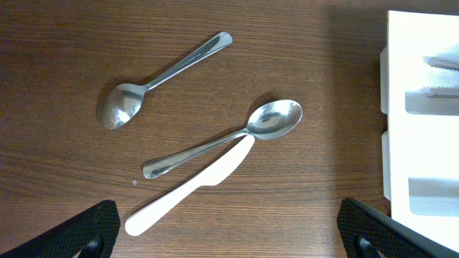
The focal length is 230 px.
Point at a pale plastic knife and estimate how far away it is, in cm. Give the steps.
Location: (147, 216)
Opposite edges: (127, 232), (251, 146)
Size in pixels = √((251 − 127)² + (232 − 146)²) = 151 px
Physical size ≈ 17.2 cm
Depth = focal length × physical size / size in pixels = 230 × 17.2 / 151 = 26.2 cm
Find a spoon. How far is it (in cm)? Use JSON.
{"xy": [275, 118], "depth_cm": 27.8}
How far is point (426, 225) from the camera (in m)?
0.257
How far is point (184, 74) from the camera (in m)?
0.284
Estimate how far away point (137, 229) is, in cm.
26.1
